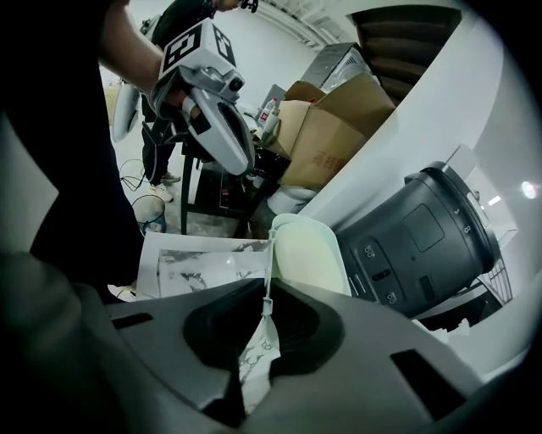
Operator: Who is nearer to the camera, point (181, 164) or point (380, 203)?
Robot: Point (380, 203).
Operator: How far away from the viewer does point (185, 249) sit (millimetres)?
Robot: 189 mm.
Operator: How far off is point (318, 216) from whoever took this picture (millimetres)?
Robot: 755 mm.
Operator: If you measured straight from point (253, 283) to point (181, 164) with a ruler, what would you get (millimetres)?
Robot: 1826 mm.
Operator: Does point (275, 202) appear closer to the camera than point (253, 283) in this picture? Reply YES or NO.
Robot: NO.
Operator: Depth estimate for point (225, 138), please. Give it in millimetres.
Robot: 110 mm.
